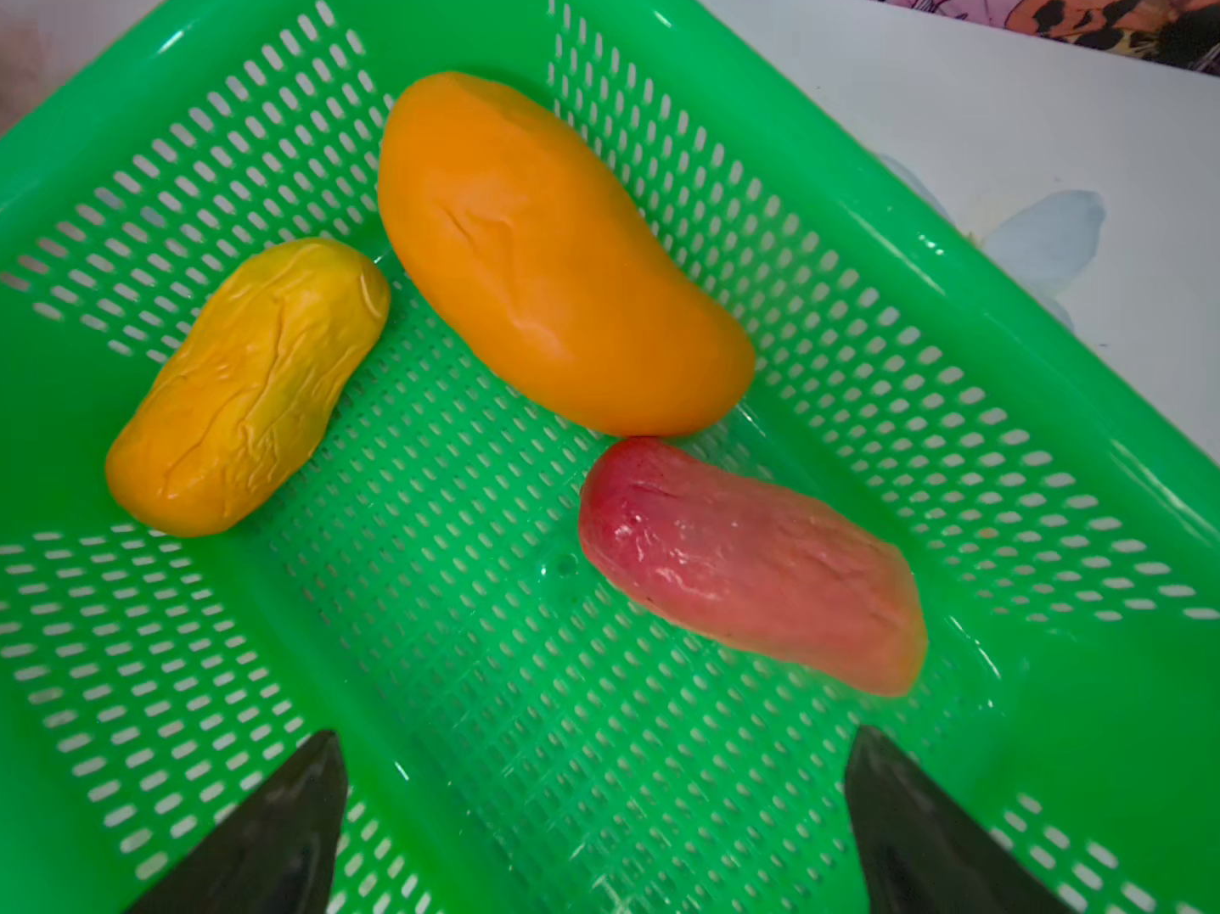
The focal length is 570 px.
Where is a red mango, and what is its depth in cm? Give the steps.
Position in the image: (751, 567)
Edge pixels: (580, 501), (924, 629)
Apparent size = √((924 - 580)² + (629 - 501)²) = 367 px
Physical size ≈ 11.3 cm
Depth = focal length × physical size / apparent size = 570 × 11.3 / 367 = 17.6 cm
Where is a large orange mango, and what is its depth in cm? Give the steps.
Position in the image: (551, 258)
Edge pixels: (399, 99), (692, 433)
Apparent size = √((692 - 399)² + (433 - 99)²) = 444 px
Physical size ≈ 14.4 cm
Depth = focal length × physical size / apparent size = 570 × 14.4 / 444 = 18.5 cm
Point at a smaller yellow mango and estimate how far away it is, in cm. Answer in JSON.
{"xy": [247, 386], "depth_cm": 19.9}
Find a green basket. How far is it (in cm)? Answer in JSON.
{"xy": [1169, 743], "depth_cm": 15.2}
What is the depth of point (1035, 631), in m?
0.186
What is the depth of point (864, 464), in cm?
19.8
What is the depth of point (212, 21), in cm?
17.4
